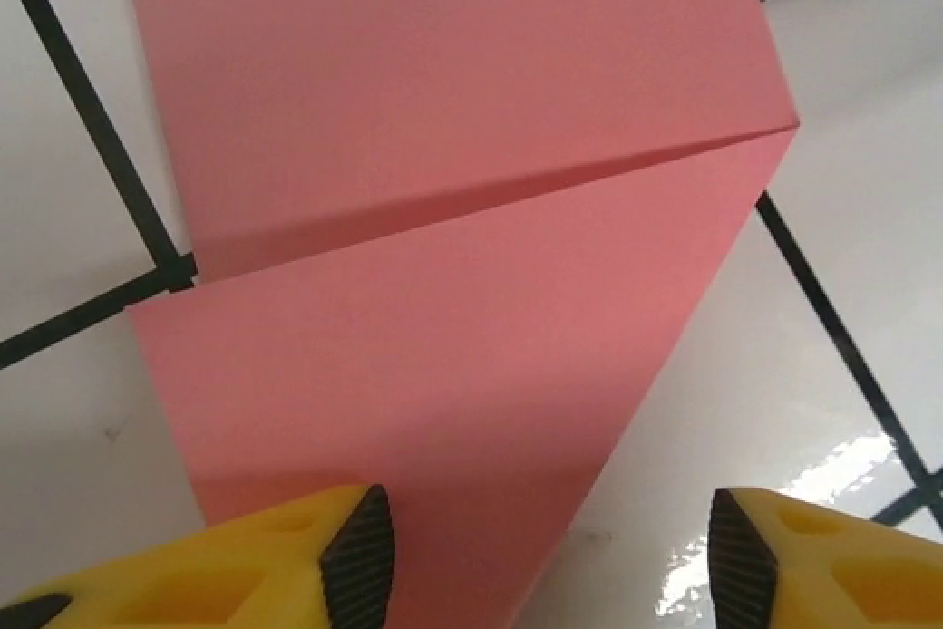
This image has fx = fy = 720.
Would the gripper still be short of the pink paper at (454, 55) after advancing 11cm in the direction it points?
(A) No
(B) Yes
(A)
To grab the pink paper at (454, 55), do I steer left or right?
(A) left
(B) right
(A)
